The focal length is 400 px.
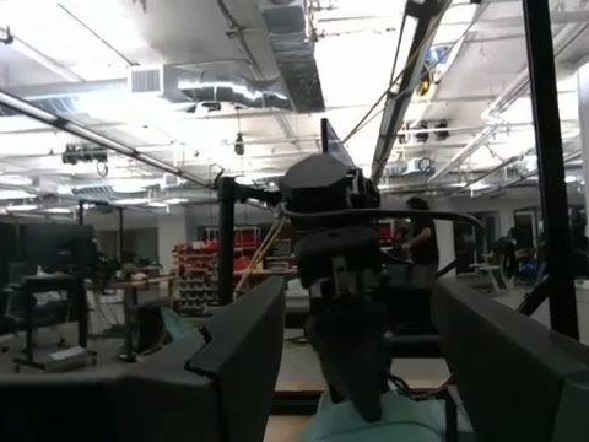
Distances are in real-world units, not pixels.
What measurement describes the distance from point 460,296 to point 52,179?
20.642ft

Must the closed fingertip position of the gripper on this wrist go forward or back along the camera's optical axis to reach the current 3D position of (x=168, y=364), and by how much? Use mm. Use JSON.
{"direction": "back", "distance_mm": 46}

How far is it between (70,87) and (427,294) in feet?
15.192

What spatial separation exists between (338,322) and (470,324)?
0.213m

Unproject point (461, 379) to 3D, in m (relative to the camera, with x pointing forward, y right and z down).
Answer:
(0.085, 0.037, 0.035)

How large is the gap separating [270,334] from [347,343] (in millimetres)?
214

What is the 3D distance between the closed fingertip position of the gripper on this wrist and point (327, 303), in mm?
187

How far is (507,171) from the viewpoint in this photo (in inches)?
206.07

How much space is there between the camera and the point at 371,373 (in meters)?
0.276

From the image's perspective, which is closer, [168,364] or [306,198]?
[168,364]

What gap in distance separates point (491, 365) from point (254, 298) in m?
0.051

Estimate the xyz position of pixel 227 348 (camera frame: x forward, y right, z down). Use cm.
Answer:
(6.7, -1.1, 2.1)

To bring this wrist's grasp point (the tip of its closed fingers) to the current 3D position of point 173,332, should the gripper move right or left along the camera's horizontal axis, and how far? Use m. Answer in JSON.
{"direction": "left", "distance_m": 0.213}

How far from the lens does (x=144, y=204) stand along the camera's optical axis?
217.15 inches

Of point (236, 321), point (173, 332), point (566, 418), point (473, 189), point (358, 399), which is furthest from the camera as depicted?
point (473, 189)

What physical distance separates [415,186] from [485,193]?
96.7 centimetres

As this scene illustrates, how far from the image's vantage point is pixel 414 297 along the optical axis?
0.336 m

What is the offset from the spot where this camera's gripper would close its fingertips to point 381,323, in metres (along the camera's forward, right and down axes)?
(0.182, 0.046, 0.056)

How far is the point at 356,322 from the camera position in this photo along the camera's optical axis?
0.940 feet

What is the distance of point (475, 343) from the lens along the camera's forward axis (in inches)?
3.11

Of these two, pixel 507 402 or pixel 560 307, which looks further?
pixel 560 307

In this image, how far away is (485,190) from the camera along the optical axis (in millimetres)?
5296

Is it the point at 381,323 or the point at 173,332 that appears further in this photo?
the point at 173,332

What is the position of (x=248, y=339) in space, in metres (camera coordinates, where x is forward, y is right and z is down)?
(0.071, -0.008, 0.021)

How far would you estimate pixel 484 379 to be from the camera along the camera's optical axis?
0.076 m

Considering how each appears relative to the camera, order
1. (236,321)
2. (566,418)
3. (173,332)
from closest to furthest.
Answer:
(566,418)
(236,321)
(173,332)

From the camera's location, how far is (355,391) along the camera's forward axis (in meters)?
0.274
